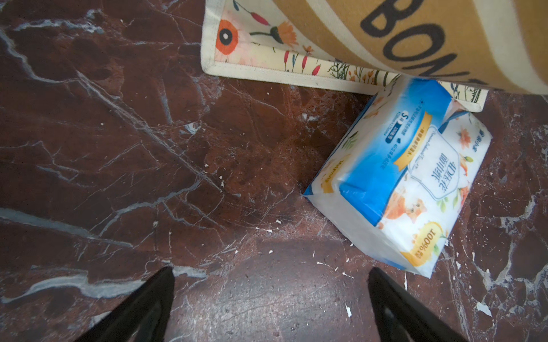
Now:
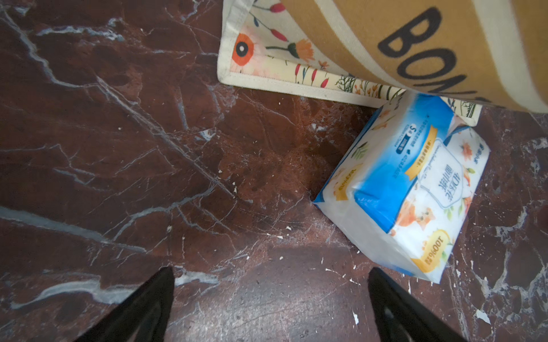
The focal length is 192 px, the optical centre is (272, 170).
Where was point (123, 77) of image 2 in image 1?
[104, 70]
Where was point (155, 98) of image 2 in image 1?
[138, 92]
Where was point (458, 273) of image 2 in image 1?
[458, 265]
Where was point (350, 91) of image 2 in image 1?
[344, 77]
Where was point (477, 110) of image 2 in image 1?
[483, 94]
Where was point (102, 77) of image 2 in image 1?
[82, 71]
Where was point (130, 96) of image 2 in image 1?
[111, 90]
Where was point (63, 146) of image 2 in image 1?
[45, 143]
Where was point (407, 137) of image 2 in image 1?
[398, 125]
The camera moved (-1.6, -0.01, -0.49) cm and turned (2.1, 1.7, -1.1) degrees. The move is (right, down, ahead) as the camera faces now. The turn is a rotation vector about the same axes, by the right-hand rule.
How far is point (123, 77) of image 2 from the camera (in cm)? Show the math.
Same point in image 1: (104, 70)
Lens distortion: small, but non-square pixels can throw off triangulation
Estimated depth ≈ 15.7 cm
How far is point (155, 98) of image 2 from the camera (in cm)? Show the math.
Same point in image 1: (138, 92)
Lens distortion: small
With the camera's turn undone = (138, 92) rotated by (-2.1, -1.7, 1.1) degrees = (133, 96)
Disparity in x = 133 − 155 = -22 px
Pixels from centre = 133 − 272 = -139 px
Depth = (focal length × move right − pixels from centre × move ahead) ÷ disparity = (192 × (-1.6) − (-139) × (-0.49)) ÷ (-22) = (-307.2 − 68.11) ÷ (-22) = -375.31 ÷ (-22) = 17.1 cm
